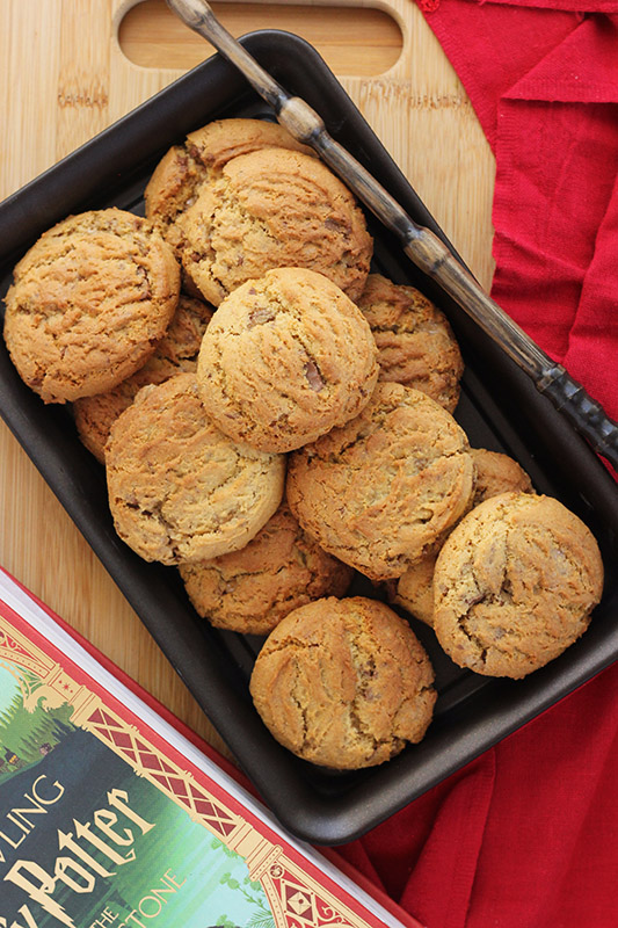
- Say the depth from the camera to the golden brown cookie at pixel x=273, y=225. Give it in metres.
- Close to 0.504 m.
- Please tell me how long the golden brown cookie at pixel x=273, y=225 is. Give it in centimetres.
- Maybe 7.2 cm.
